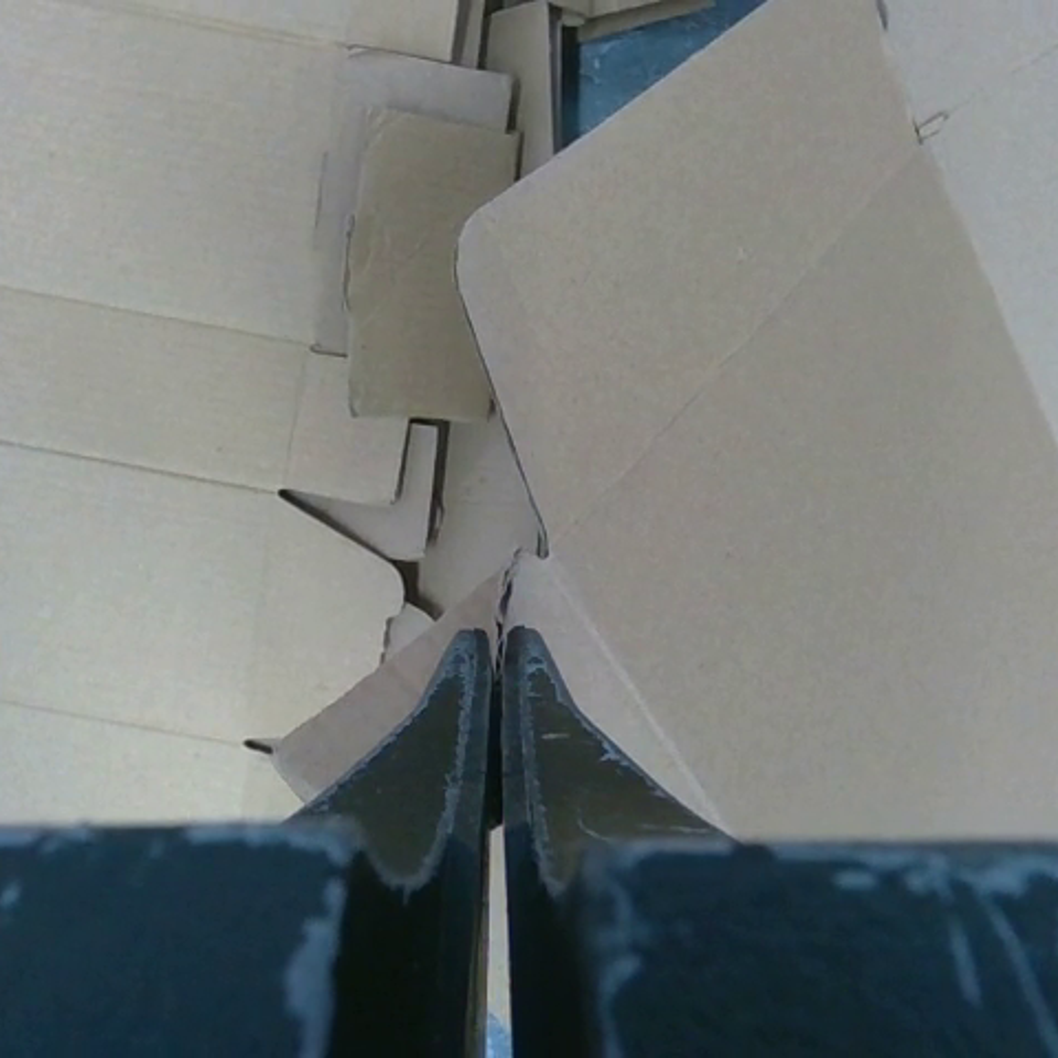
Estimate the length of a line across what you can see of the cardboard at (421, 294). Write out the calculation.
True size ≈ 8.4 cm
Edges: (408, 416), (441, 122)
Apparent size = √((441 − 408)² + (416 − 122)²) = 296 px
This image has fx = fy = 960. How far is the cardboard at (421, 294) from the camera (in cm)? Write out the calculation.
Distance = focal length × true size ÷ apparent size = 960 × 8.4 ÷ 296 = 27.2 cm
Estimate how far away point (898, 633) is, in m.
0.261
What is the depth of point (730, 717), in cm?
23.0
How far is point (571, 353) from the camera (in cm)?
19.9
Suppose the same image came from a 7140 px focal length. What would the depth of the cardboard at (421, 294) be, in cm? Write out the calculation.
Distance = focal length × true size ÷ apparent size = 7140 × 8.4 ÷ 296 = 202.6 cm
